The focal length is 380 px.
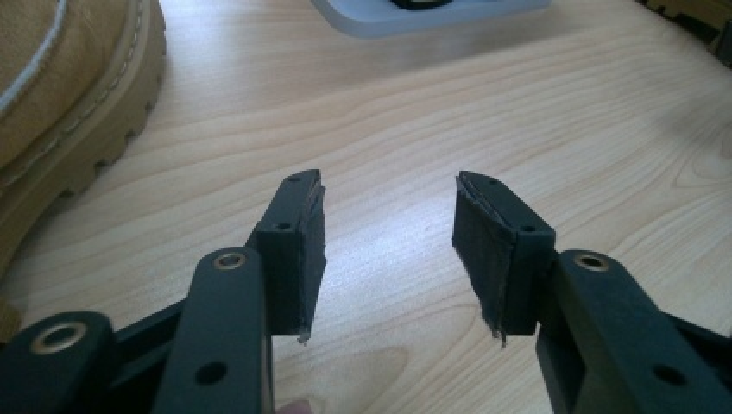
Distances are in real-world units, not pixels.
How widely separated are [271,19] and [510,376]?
0.800 feet

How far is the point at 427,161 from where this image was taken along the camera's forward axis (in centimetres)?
20.6

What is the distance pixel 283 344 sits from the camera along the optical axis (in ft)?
0.459

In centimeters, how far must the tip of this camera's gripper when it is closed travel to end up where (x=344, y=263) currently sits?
6.4

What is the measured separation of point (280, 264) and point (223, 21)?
0.691 feet

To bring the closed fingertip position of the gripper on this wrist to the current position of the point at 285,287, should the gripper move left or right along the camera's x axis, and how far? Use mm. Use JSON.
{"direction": "left", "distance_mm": 22}

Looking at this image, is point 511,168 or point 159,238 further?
point 511,168

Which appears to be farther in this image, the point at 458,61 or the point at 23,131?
the point at 458,61

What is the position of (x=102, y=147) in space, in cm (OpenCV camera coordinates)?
(-10.6, -2.4, 15.1)

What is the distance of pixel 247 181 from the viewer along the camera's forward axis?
17.4 centimetres

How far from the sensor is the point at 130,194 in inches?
6.22

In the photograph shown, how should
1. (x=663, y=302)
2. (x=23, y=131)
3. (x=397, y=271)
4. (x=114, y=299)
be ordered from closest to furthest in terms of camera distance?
(x=23, y=131) → (x=114, y=299) → (x=397, y=271) → (x=663, y=302)

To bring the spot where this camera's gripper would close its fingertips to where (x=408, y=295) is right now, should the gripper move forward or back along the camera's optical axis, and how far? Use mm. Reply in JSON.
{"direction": "forward", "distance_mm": 53}

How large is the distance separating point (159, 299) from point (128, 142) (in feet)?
0.258

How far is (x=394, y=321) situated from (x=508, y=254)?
0.279 ft

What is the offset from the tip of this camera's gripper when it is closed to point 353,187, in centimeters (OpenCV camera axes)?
(-1.1, -0.5, 7.8)

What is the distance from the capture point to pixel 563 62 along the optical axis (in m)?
0.296

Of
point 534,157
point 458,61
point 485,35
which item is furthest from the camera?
point 485,35

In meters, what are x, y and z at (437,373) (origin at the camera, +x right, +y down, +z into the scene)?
(0.028, 0.065, 0.146)

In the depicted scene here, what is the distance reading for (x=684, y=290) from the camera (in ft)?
0.645

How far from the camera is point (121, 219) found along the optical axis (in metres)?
0.151

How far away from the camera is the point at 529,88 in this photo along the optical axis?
26.6 cm

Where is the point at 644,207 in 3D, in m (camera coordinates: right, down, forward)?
(0.169, 0.000, 0.225)

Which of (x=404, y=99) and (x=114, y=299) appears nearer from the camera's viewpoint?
(x=114, y=299)

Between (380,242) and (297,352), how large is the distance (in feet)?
0.196

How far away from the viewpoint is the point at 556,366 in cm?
7.0

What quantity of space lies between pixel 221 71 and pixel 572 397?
214 millimetres
